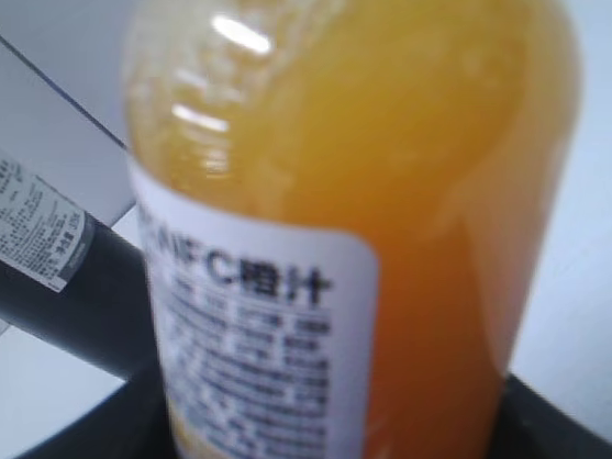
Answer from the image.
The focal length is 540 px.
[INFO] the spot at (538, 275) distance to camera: 19 cm
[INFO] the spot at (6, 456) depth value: 32 cm
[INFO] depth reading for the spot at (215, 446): 7 cm
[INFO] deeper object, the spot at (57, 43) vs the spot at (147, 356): The spot at (57, 43)
